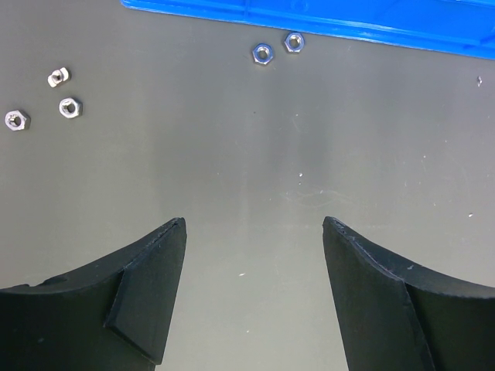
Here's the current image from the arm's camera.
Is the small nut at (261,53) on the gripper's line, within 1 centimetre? No
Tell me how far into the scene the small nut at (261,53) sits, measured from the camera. 21.7 centimetres
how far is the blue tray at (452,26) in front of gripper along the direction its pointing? 11.2 centimetres
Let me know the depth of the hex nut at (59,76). 21.0 centimetres
